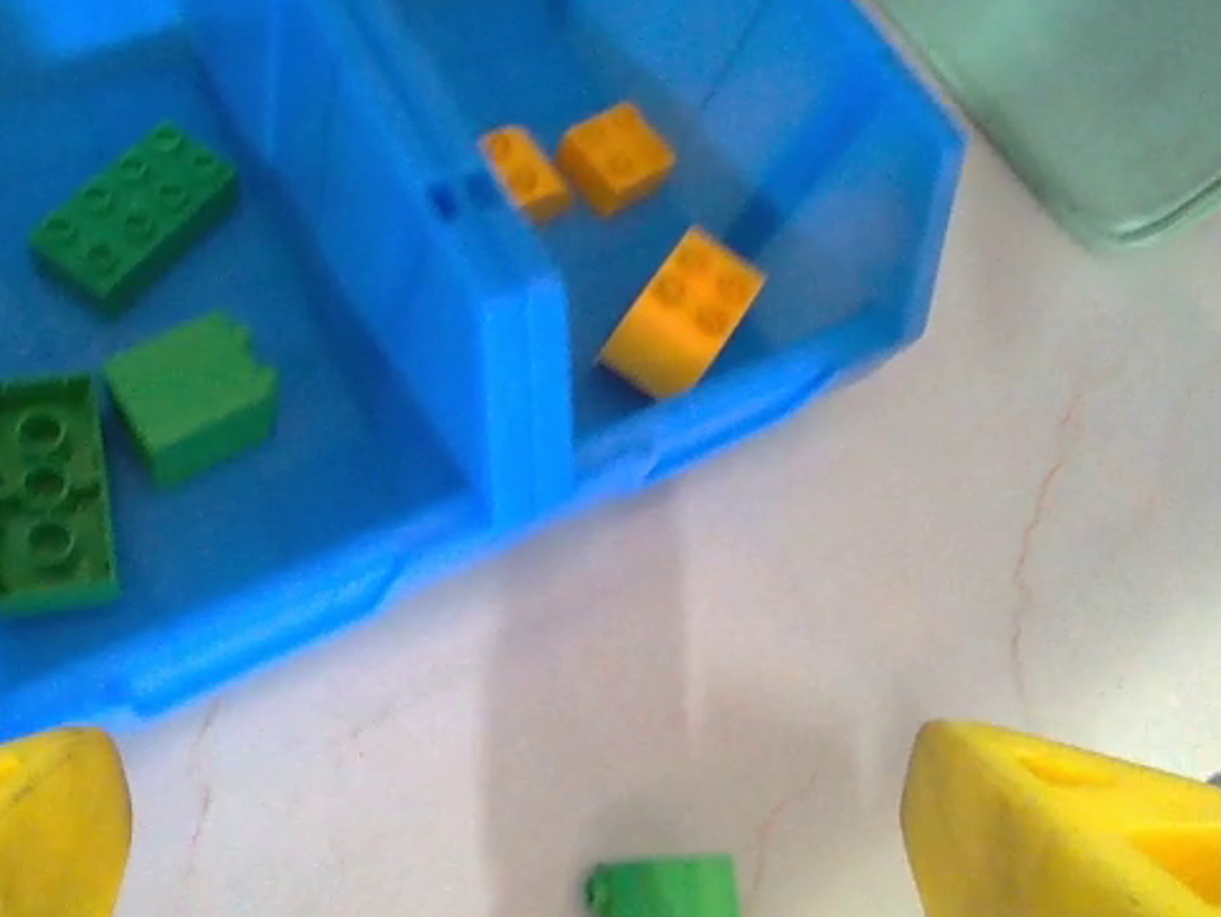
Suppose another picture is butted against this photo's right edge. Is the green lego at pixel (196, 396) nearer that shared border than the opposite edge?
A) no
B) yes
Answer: A
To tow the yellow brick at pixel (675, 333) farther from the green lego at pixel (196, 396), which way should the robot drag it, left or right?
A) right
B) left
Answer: A
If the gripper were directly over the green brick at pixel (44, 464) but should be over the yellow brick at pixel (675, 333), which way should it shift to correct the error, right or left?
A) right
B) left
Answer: A
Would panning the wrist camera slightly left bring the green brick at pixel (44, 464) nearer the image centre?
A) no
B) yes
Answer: B
